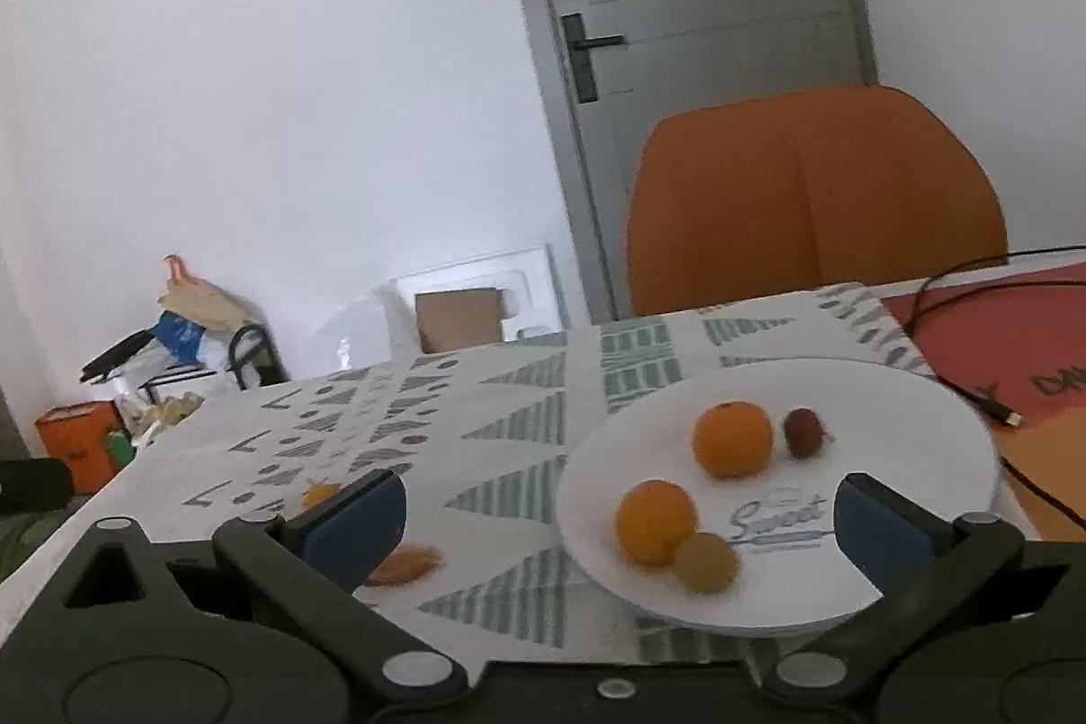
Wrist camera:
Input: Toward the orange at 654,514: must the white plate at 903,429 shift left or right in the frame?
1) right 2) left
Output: 2)
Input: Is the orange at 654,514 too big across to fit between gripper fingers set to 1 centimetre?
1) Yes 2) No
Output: 1)
